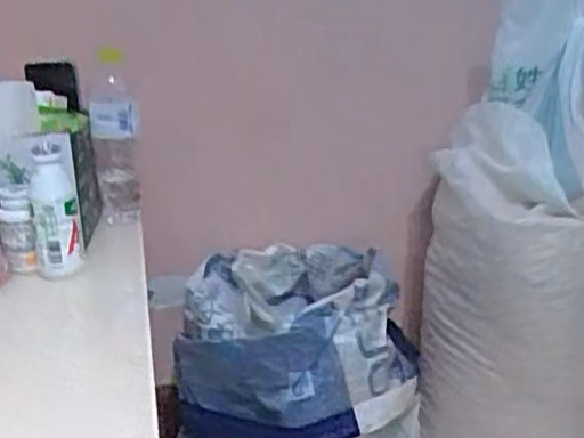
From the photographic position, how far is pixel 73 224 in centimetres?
89.9

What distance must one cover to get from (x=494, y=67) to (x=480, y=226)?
0.650 ft

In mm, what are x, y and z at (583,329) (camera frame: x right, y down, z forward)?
(367, 138, 1000)

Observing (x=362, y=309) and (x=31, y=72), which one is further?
(x=31, y=72)

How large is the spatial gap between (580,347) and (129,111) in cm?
65.6

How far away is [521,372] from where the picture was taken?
3.425 feet

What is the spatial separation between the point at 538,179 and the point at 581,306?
0.171 meters

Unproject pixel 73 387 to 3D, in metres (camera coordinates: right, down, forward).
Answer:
(-0.243, 0.187, 0.893)

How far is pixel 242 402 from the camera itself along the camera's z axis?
97.3cm

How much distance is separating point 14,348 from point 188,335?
8.58 inches

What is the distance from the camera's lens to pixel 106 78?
1.068 metres

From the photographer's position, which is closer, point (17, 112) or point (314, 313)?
point (314, 313)

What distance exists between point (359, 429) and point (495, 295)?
9.98 inches

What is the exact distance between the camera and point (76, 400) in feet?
2.906

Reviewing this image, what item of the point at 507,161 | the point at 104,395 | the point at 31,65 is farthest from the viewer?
the point at 31,65

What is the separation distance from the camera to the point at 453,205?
106.1 centimetres

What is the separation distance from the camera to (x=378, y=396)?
0.936 meters

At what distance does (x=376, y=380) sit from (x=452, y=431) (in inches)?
9.29

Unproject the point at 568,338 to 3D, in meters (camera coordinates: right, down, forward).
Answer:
(0.347, 0.149, 0.997)

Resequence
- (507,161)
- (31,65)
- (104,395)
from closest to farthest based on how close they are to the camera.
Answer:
(104,395)
(507,161)
(31,65)

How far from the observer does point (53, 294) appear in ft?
3.047

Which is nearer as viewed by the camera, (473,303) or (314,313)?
(314,313)

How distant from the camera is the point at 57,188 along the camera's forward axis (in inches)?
36.14
